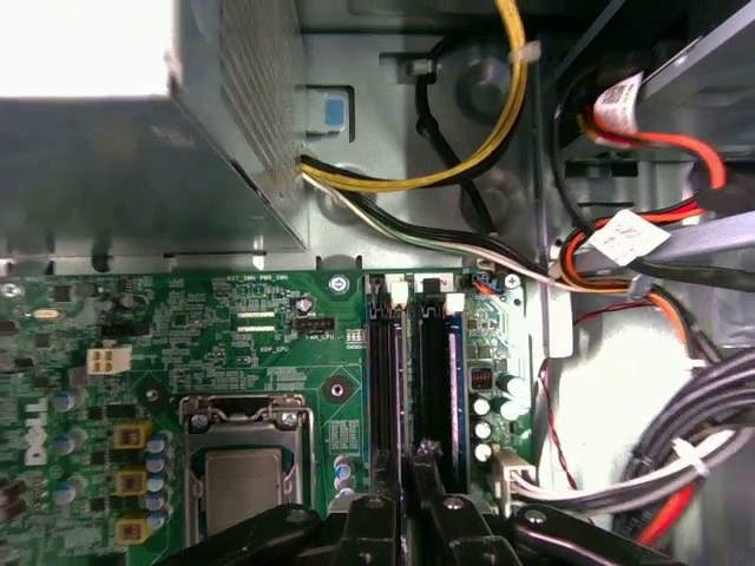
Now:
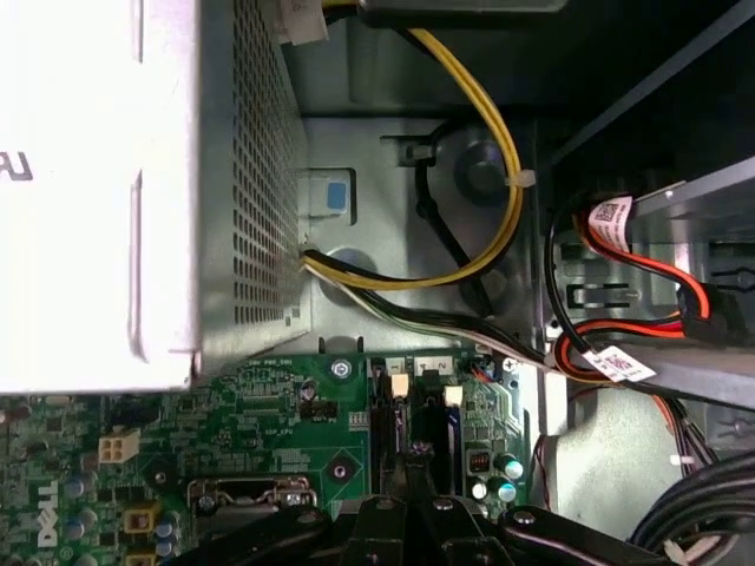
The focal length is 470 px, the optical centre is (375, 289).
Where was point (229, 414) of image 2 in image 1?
[223, 331]
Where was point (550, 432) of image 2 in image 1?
[554, 354]
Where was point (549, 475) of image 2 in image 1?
[553, 398]
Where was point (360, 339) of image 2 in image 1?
[359, 257]
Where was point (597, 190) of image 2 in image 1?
[604, 68]
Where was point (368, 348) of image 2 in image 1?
[367, 265]
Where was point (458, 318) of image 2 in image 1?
[459, 234]
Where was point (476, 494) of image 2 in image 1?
[477, 410]
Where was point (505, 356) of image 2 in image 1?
[508, 271]
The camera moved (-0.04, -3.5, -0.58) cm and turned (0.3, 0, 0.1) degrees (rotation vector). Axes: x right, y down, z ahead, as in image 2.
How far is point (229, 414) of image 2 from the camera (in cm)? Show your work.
Match in image 1: (223, 331)
Lens distortion: small
With the camera's turn undone = (223, 331) rotated by (-0.3, 0, -0.1) degrees = (223, 334)
Shift in y = 334 − 414 = -80 px
Pixels from centre = 334 − 289 = 45 px
Depth = (focal length × move down − pixels from centre × move ahead) / shift = (470 × (-3.5) − 45 × (-0.58)) / (-80) = (-1645 − (-26.1)) / (-80) = -1618.9 / (-80) = 20.2 cm
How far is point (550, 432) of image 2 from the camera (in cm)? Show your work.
Match in image 1: (554, 354)
Lens distortion: small
With the camera's turn undone = (554, 354) rotated by (-0.3, 0, -0.1) degrees = (554, 356)
Shift in y = 356 − 432 = -76 px
Pixels from centre = 356 − 289 = 67 px
Depth = (focal length × move down − pixels from centre × move ahead) / shift = (470 × (-3.5) − 67 × (-0.58)) / (-76) = (-1645 − (-38.86)) / (-76) = -1606.14 / (-76) = 21.1 cm
